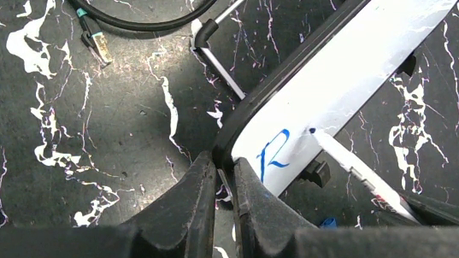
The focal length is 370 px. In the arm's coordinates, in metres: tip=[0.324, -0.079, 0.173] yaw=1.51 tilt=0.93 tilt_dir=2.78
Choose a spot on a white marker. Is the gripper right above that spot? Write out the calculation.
White marker: at (352, 164)
Where the gripper would land: (153, 138)
Offset right in the image ~ 0.089 m
Offset up in the image ~ -0.009 m
Image right, in the arm's axes = (cos(yaw), sin(yaw)) = (cos(1.51), sin(1.51)) = (0.061, 0.998)
Image up, in the arm's axes = (-sin(yaw), cos(yaw)) = (-0.998, 0.061)
Move = offset right * image right + offset up * image up = 0.089 * (0.061, 0.998) + (-0.009) * (-0.998, 0.061) = (0.014, 0.088) m
Goal = tip + move = (0.324, -0.079) + (0.014, 0.088) = (0.338, 0.009) m
Length of the move = sqrt(0.014**2 + 0.088**2) = 0.089 m
Lined up (within 0.02 m)? 0.089 >= 0.02, so no
